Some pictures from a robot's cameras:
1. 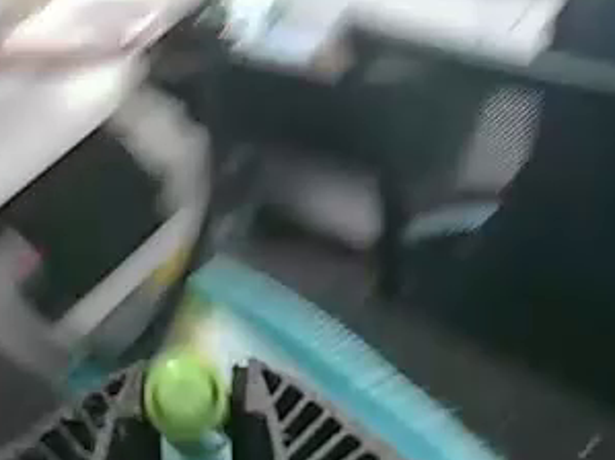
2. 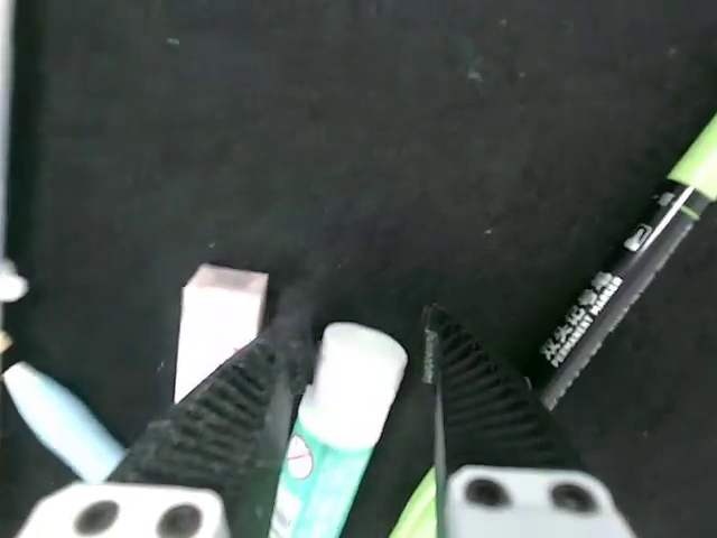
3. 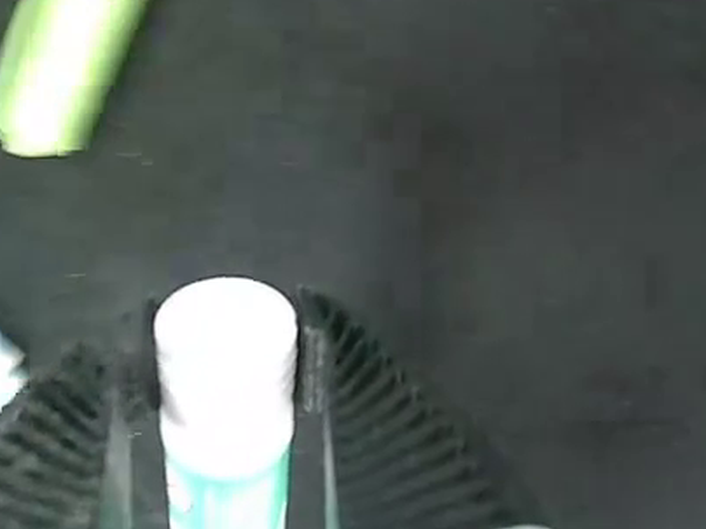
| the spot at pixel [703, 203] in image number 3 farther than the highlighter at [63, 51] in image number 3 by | 1.7 in |
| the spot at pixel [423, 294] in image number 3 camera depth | 8.1 in |
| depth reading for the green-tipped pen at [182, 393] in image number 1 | 4.8 in |
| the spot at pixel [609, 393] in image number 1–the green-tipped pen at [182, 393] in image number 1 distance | 27.0 in |
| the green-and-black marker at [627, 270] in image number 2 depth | 4.6 in |
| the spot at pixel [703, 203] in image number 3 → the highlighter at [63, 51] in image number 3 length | 6.2 in |
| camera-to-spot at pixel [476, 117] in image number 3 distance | 7.5 in |
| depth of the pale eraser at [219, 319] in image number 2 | 4.6 in |
